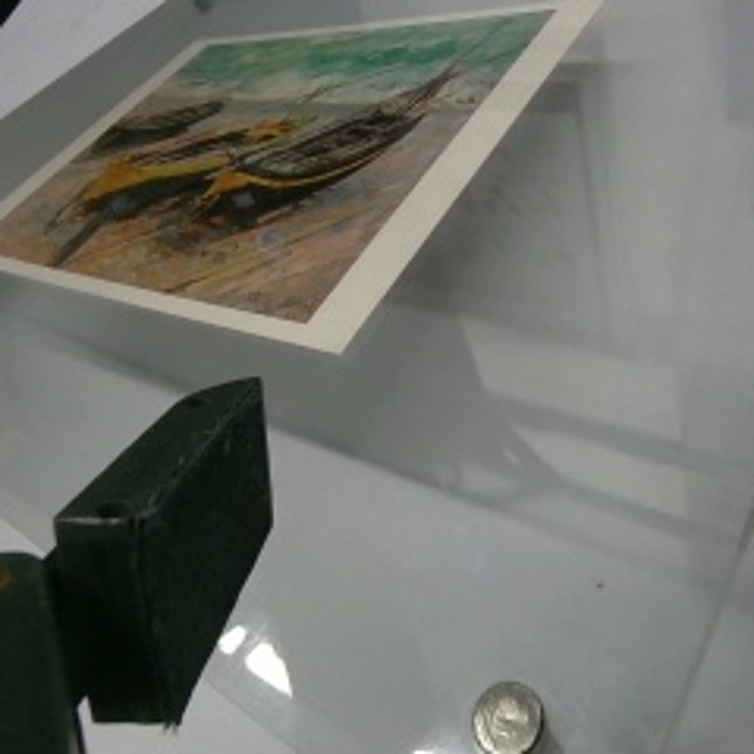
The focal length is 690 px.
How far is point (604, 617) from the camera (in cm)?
13.3
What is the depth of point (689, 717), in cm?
12.0
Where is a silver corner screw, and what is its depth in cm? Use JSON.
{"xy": [507, 717], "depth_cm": 12.6}
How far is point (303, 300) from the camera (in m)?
0.14
